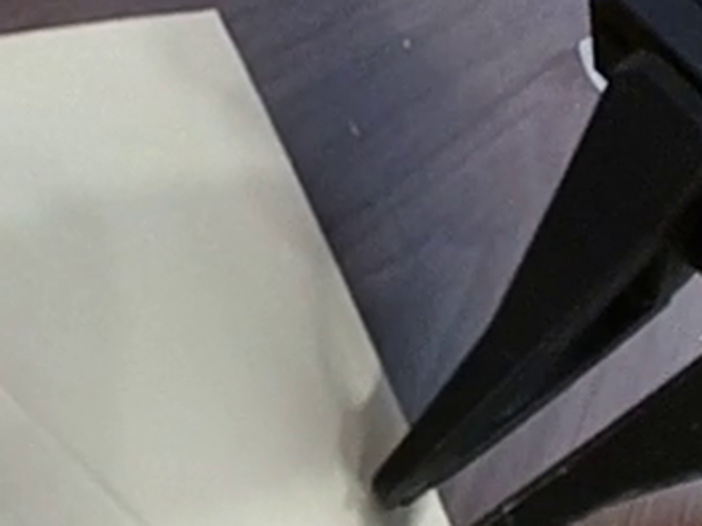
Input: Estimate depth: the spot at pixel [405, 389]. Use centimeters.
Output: 16.4 cm.
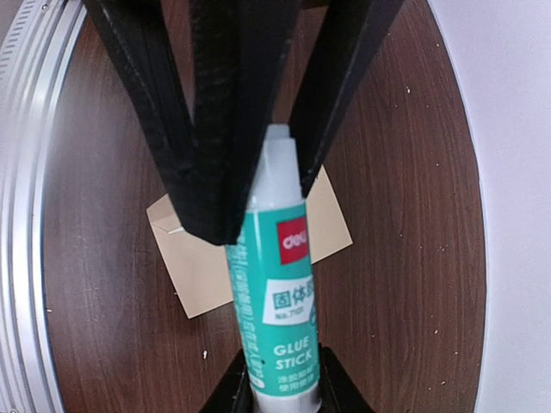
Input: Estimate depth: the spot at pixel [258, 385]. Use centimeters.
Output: 6.5 cm.
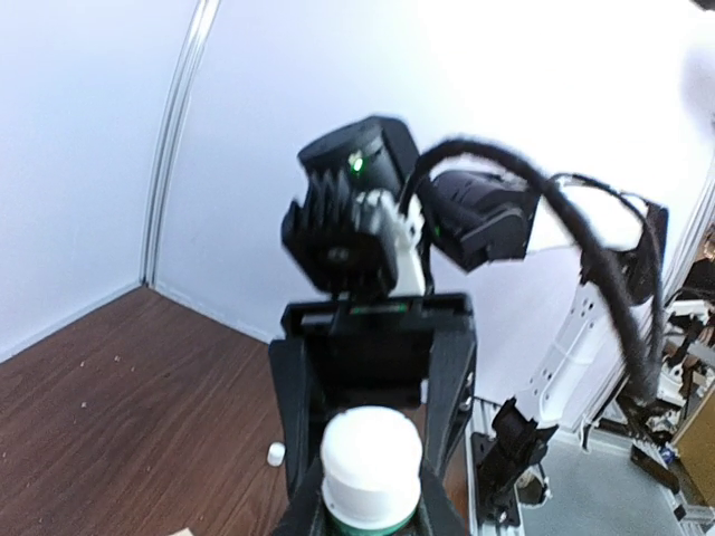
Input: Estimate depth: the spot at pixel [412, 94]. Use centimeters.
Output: 57.3 cm.
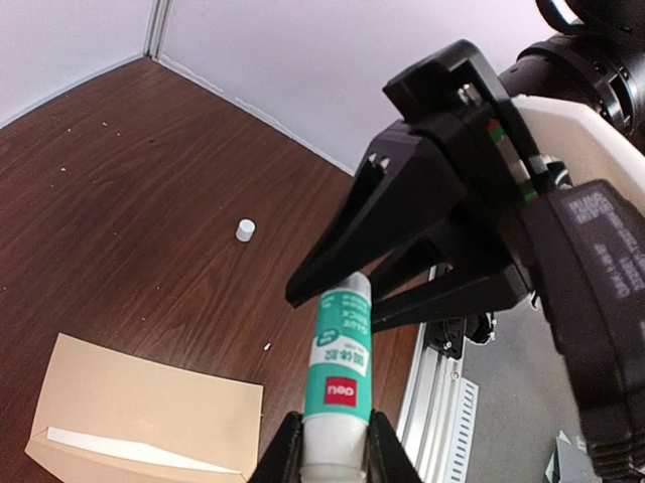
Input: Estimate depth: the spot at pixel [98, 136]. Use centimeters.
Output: 40.2 cm.
